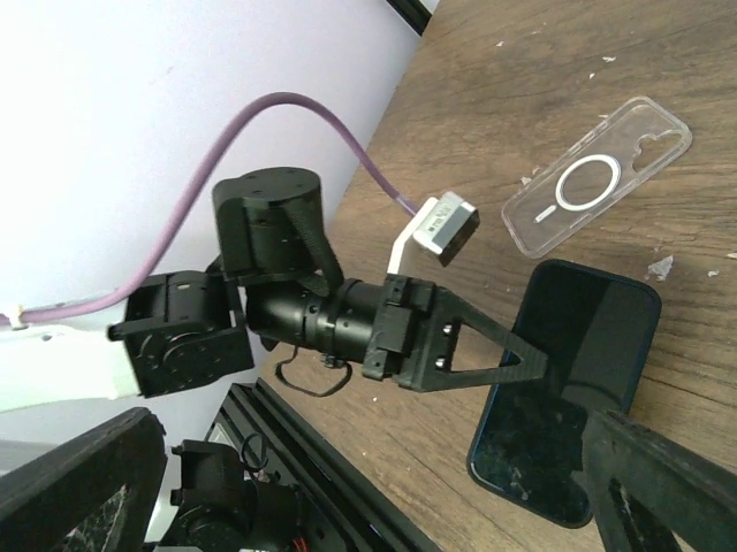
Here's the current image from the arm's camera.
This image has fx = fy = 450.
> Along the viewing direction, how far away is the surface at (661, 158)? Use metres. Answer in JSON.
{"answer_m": 0.337}
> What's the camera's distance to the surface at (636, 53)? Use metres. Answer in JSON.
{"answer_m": 0.407}
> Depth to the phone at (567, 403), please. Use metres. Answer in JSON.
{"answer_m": 0.265}
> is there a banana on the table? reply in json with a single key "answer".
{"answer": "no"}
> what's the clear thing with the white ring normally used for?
protecting a phone
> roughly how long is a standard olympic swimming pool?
50 metres
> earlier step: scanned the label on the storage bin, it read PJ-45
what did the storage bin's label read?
PJ-45
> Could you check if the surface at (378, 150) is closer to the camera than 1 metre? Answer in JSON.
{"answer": true}
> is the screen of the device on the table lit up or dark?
dark
